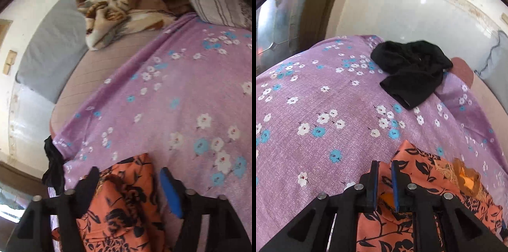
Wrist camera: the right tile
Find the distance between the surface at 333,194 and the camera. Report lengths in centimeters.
About 13.8 centimeters.

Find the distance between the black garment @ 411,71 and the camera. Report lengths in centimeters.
About 31.1 centimeters.

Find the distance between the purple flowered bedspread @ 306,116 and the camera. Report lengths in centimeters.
About 19.3 centimeters.

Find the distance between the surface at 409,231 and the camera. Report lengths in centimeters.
About 11.7 centimeters.

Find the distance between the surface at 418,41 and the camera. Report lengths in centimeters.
About 40.4 centimeters.

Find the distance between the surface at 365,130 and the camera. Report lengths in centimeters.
About 22.4 centimeters.

